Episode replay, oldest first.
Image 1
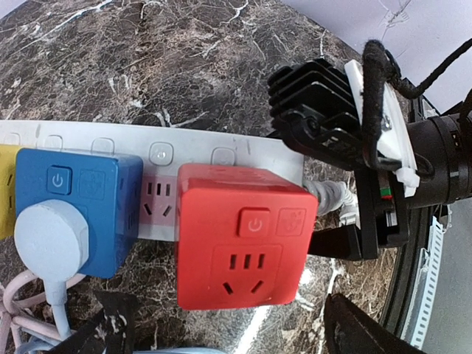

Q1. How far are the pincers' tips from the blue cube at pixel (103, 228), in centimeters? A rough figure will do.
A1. 7 cm

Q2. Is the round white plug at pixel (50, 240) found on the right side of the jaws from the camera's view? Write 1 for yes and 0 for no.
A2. 0

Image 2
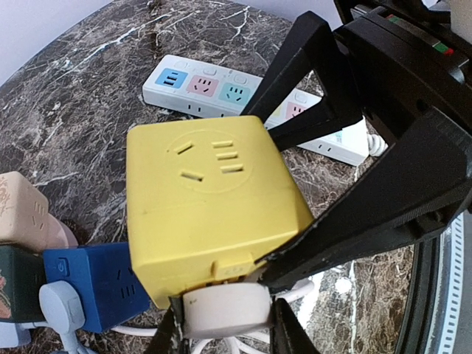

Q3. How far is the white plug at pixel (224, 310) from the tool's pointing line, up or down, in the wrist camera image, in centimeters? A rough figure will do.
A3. 2 cm up

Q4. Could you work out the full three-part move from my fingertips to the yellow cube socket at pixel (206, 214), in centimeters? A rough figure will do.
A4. 1 cm to the left, 5 cm up and 0 cm forward

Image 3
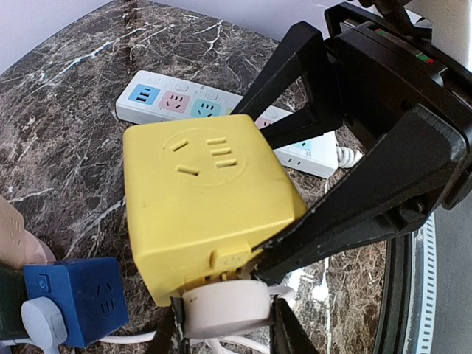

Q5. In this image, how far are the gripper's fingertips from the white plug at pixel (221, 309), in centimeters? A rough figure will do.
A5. 2 cm

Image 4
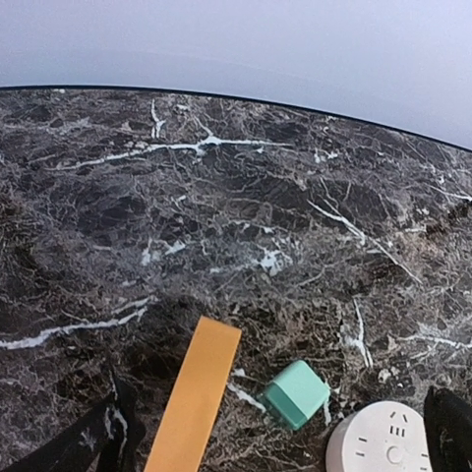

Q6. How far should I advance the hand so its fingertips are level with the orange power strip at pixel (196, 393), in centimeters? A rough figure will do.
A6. 8 cm

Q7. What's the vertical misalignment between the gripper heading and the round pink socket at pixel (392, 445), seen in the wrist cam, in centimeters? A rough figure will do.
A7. 17 cm down

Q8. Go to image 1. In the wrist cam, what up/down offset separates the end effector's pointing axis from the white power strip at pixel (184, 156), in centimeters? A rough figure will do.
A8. 3 cm up

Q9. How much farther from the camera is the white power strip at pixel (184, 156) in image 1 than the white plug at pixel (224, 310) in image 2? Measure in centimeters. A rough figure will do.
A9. 9 cm

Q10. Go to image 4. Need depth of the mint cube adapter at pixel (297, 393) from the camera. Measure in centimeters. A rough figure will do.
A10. 24 cm

